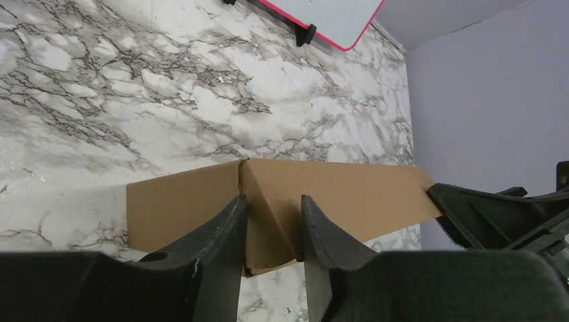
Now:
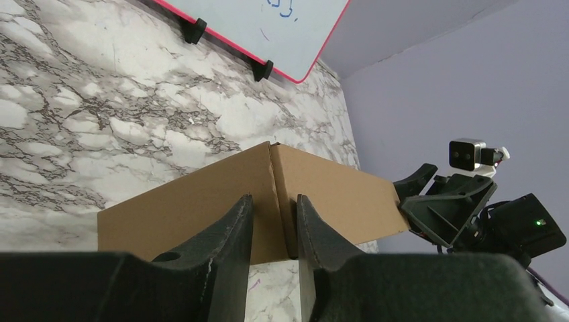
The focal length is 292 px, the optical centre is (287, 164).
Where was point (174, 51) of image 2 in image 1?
[211, 12]
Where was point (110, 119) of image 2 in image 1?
[141, 71]
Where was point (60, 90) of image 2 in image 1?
[100, 42]
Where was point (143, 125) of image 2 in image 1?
[172, 78]
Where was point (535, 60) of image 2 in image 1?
out of view
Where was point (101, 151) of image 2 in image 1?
[131, 97]
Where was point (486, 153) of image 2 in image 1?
moved
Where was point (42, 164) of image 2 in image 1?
[80, 102]
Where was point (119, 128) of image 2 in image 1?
[149, 79]
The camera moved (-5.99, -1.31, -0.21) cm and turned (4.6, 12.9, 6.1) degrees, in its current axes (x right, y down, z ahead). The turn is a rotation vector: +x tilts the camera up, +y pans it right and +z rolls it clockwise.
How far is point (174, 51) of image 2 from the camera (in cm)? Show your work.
Same point in image 1: (211, 12)
Lens distortion: small
With the camera's turn undone = (211, 12) rotated by (-4.6, -12.9, -6.1) degrees = (124, 41)
Parallax in x = 124 - 174 = -50 px
Pixels from centre = 124 - 287 = -163 px
Depth = (focal length * move right - pixels from centre * move ahead) / parallax = (292 * (-5.99) - (-163) * (-0.21)) / (-50) = (-1749.08 - 34.23) / (-50) = -1783.31 / (-50) = 35.7 cm
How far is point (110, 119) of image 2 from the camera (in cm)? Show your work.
Same point in image 1: (141, 71)
Lens distortion: small
With the camera's turn undone = (141, 71) rotated by (-4.6, -12.9, -6.1) degrees = (42, 105)
Parallax in x = 42 - 110 = -68 px
Pixels from centre = 42 - 287 = -245 px
Depth = (focal length * move right - pixels from centre * move ahead) / parallax = (292 * (-5.99) - (-245) * (-0.21)) / (-68) = (-1749.08 - 51.45) / (-68) = -1800.53 / (-68) = 26.5 cm
